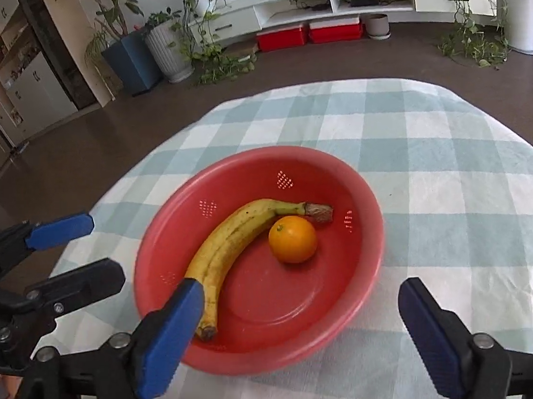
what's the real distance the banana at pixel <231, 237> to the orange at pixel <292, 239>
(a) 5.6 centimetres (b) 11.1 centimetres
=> (a)
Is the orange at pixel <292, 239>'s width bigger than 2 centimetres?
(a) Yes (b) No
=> (a)
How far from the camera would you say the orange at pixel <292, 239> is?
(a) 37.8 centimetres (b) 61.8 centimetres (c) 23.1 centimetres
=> (c)
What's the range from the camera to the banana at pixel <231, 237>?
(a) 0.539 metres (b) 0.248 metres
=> (b)
